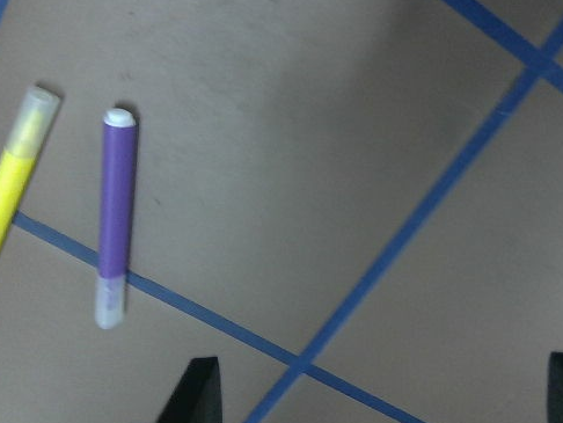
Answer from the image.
Query: I need to know whether the pen at pixel [38, 108] is less than 8.8 centimeters from the hand's fingertips. True or false?
Result: false
